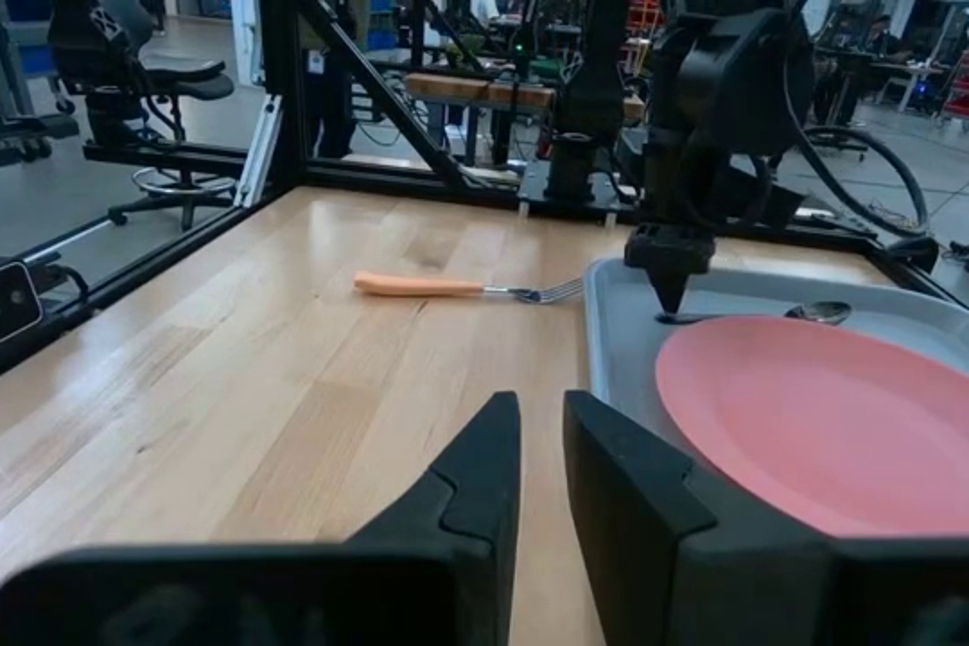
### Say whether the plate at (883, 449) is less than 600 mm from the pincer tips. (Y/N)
Y

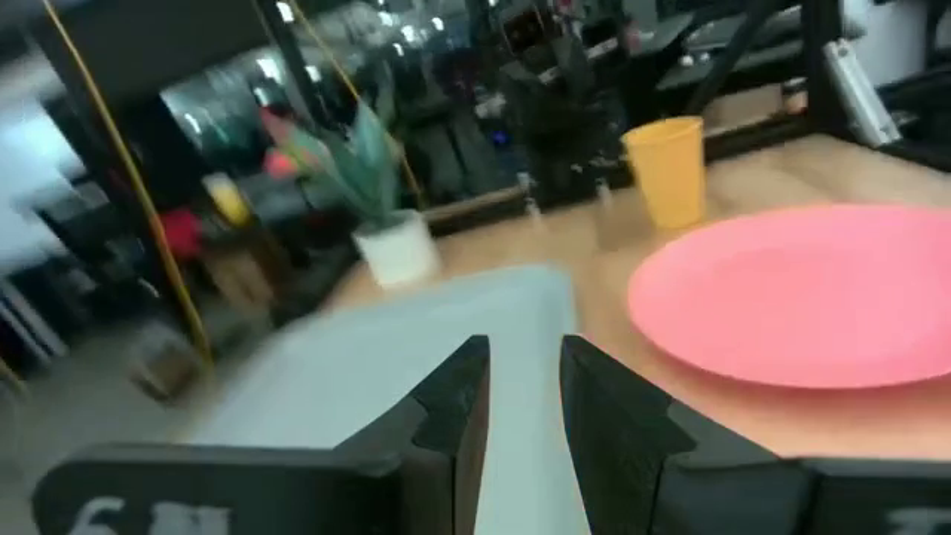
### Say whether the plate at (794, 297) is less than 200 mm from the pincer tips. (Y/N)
N

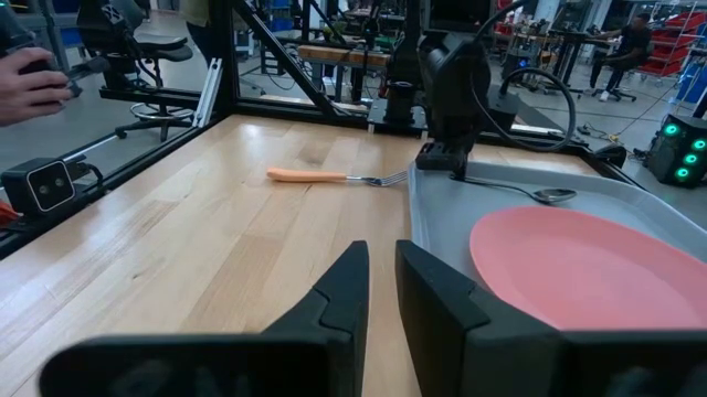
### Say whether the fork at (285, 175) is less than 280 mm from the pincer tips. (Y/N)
N

